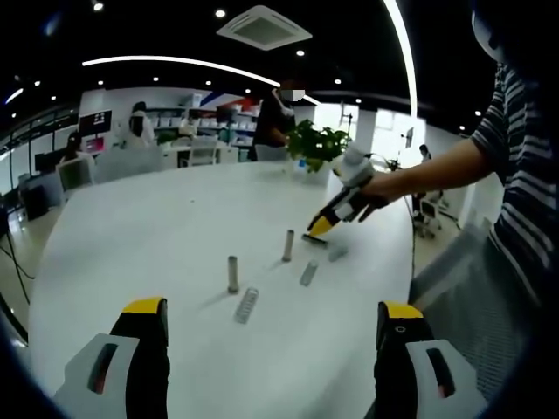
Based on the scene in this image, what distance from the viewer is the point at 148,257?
26.3 cm

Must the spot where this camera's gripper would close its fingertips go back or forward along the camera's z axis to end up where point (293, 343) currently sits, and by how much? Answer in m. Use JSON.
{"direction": "forward", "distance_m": 0.057}

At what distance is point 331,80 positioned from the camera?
367.8 centimetres

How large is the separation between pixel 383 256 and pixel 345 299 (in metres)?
0.179

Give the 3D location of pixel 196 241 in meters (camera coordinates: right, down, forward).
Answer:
(-0.158, 0.049, 0.338)

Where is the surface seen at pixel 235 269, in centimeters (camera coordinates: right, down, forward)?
(-5.2, 6.6, 22.1)

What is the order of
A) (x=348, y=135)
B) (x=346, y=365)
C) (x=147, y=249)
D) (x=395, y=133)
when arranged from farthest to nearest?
(x=395, y=133) → (x=348, y=135) → (x=147, y=249) → (x=346, y=365)

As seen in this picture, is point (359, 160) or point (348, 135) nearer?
point (359, 160)

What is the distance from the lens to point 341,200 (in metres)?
0.341

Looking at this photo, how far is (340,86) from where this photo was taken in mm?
3813

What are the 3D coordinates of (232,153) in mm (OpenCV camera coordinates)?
(-794, -1127, 3107)

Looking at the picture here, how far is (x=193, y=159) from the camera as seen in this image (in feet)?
8.164

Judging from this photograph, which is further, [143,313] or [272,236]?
[272,236]

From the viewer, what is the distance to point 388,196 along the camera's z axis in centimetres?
31.0

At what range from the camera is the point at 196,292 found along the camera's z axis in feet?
0.729

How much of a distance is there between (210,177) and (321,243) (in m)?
0.664

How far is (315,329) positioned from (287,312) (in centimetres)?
4.3

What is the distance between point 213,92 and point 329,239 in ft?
17.610

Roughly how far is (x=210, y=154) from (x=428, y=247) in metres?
3.643

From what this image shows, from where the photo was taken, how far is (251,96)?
4.588 metres

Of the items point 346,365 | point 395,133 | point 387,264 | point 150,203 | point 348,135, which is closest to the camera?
point 346,365

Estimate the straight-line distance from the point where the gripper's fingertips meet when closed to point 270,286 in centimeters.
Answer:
14.8

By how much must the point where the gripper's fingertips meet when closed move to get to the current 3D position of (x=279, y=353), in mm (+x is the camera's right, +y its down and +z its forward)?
(-2, 89, 43)

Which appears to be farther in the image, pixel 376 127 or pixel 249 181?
pixel 376 127

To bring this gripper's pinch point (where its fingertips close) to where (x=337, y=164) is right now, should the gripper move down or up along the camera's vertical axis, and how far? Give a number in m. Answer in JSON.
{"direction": "up", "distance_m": 0.157}

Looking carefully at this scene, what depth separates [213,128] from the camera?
423.3 centimetres

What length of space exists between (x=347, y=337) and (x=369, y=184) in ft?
0.868
